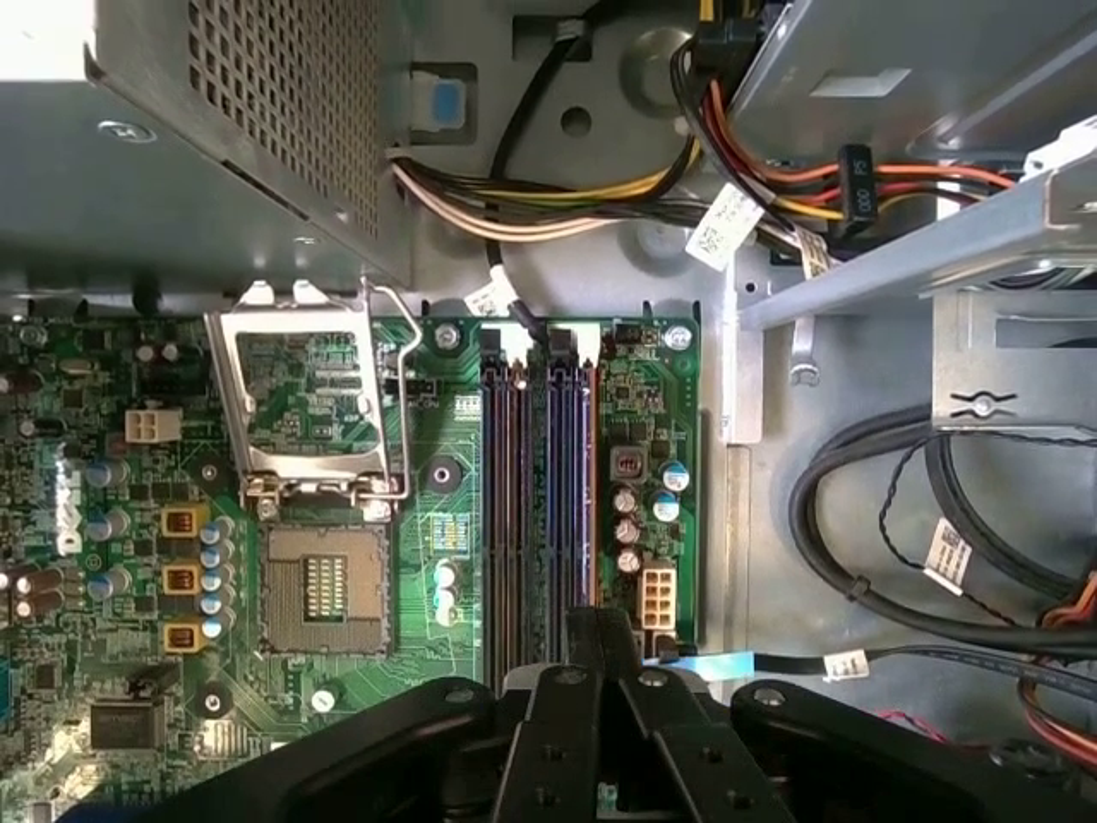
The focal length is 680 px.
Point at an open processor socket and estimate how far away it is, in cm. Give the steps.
Pixel: (317, 592)
Edges: (264, 590), (388, 590)
Apparent span = 388 - 264 = 124 px
True span: about 4.0 cm
Distance = focal length * true span / apparent span = 680 * 4.0 / 124 = 21.9 cm
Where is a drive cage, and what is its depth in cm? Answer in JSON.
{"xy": [960, 259], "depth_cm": 9.6}
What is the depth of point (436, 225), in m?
0.22
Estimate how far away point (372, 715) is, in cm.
9.8
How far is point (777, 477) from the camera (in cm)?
22.7
